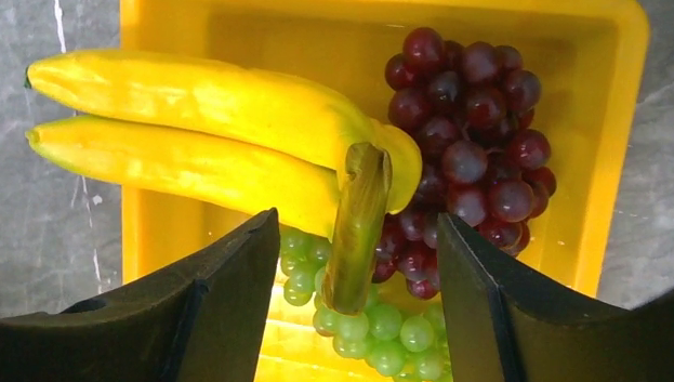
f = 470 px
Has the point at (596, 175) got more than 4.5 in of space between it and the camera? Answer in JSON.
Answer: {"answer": true}
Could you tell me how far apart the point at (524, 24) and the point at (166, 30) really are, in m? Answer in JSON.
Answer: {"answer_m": 0.185}
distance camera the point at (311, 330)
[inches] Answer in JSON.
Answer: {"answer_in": 12.7}
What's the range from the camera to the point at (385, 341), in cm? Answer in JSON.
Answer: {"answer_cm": 25.7}
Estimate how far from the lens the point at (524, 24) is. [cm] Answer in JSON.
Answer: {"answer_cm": 21.0}
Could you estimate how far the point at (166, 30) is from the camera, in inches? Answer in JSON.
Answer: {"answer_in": 10.0}
